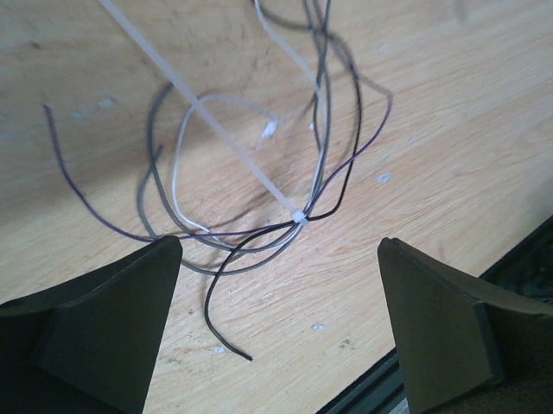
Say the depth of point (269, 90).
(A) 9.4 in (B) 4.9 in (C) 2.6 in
(A) 9.4 in
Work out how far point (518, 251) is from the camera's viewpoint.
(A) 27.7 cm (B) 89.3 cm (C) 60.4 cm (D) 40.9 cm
(D) 40.9 cm
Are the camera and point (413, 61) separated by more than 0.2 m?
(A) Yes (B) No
(A) Yes
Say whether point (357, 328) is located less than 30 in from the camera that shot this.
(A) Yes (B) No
(A) Yes
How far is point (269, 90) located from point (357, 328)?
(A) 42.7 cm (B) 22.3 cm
(B) 22.3 cm
